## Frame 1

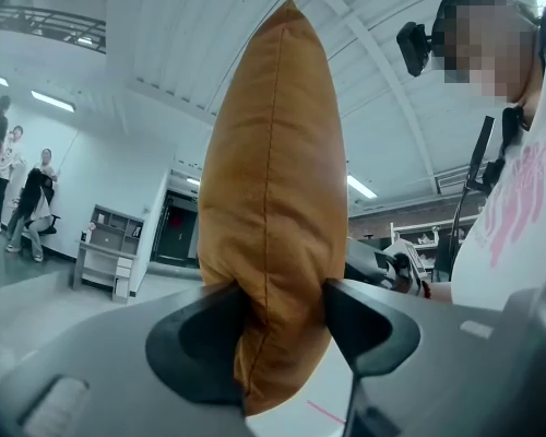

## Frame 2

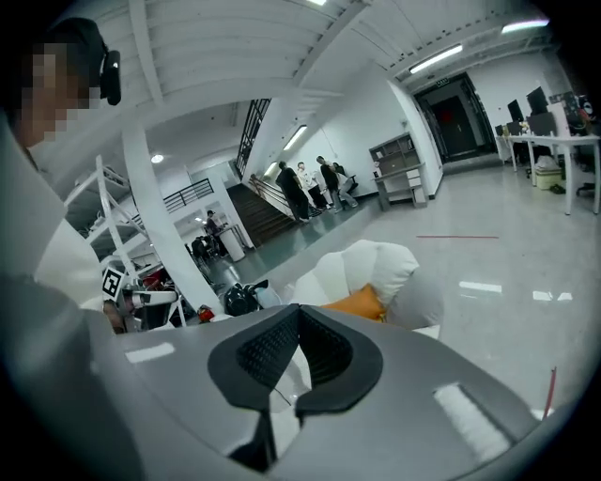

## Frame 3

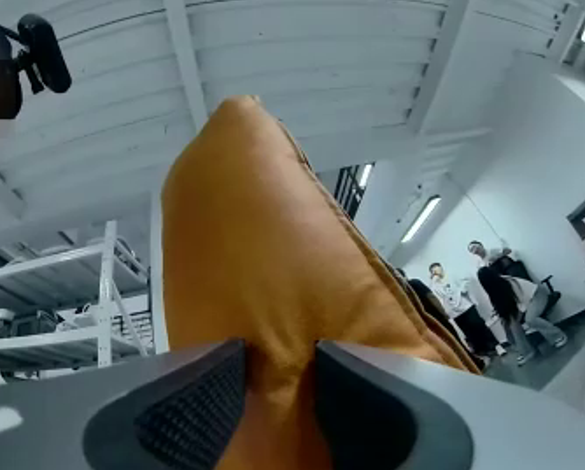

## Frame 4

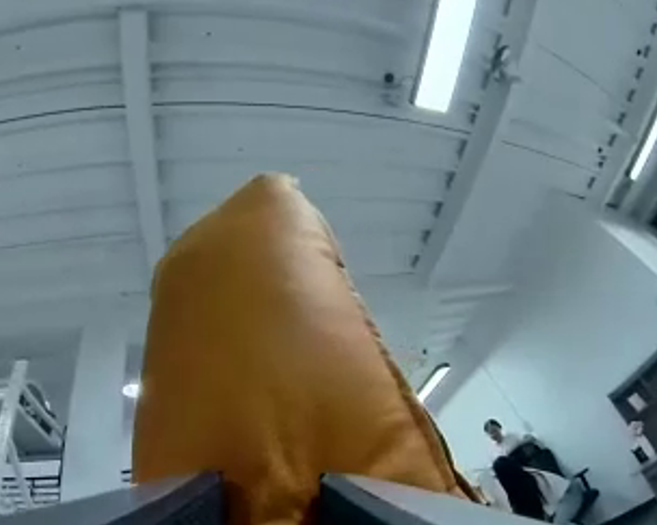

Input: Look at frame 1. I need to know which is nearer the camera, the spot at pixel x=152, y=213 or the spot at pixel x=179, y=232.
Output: I'd say the spot at pixel x=152, y=213.
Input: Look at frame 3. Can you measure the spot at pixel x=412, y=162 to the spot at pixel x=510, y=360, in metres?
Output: Approximately 2.65 m.
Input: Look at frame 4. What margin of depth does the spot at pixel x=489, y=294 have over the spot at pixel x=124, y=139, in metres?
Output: Roughly 2.09 m farther from the camera.
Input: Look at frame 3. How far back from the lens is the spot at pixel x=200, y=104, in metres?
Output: Roughly 1.53 m from the viewpoint.
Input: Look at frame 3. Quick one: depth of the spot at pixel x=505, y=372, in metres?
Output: Close to 2.22 m.
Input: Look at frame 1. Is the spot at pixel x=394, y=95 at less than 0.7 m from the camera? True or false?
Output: False
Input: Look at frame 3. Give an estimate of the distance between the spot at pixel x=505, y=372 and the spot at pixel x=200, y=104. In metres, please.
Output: Best guess: 3.70 m.
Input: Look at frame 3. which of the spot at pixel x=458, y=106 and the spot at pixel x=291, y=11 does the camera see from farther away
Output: The spot at pixel x=458, y=106.
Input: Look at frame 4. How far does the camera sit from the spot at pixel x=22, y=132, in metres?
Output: It's about 1.17 m away.
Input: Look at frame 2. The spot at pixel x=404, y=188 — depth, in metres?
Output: That's 2.34 m.
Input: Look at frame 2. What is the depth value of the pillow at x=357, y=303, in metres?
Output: Around 0.65 m.
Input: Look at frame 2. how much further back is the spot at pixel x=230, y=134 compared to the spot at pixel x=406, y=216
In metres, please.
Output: It's 3.71 m farther away.
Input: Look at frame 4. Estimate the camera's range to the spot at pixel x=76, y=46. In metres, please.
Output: Depth: 1.10 m.
